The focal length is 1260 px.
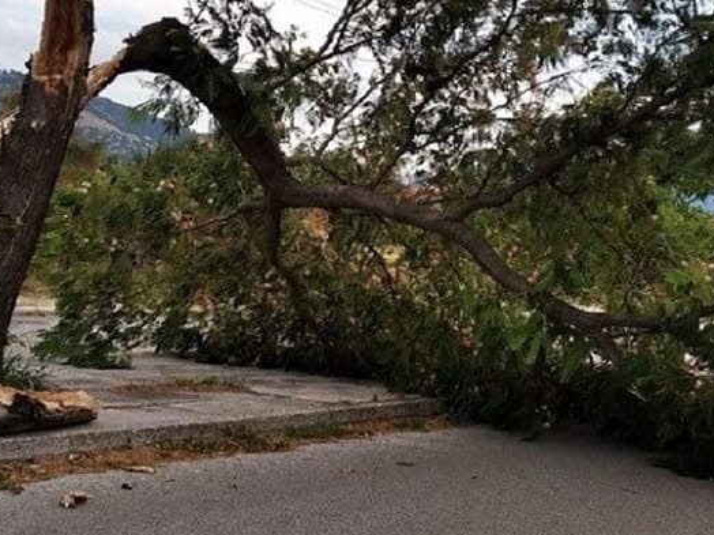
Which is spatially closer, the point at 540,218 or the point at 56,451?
the point at 56,451

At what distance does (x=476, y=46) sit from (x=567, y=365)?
295cm

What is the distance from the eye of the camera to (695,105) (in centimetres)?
882

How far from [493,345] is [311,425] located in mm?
1798

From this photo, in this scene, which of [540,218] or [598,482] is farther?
[540,218]

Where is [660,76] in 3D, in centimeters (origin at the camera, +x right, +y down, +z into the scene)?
(223, -140, 922)

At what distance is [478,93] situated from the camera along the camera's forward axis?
1069 cm

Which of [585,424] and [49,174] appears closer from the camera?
[49,174]

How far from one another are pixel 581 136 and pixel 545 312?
145 cm

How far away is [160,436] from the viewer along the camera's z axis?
7.87 meters

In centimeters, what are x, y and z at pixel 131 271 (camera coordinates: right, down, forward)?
(-190, 3, 1068)

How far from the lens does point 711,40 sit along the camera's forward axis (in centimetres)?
826

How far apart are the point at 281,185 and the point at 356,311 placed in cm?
147

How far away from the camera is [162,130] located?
1049 centimetres

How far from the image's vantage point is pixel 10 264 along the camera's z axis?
27.5ft

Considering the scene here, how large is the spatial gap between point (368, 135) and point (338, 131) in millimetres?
277

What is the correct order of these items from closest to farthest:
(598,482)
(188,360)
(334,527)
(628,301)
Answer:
1. (334,527)
2. (598,482)
3. (628,301)
4. (188,360)

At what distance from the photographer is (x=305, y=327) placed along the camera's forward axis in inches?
463

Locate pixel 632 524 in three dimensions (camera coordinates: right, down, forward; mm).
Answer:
(1485, 1384, 6842)

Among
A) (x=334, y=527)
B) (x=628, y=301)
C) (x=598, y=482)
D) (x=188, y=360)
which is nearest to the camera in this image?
(x=334, y=527)

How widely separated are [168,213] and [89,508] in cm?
492

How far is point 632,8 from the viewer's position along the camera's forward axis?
9.62m

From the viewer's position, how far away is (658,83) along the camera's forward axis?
9.24 m
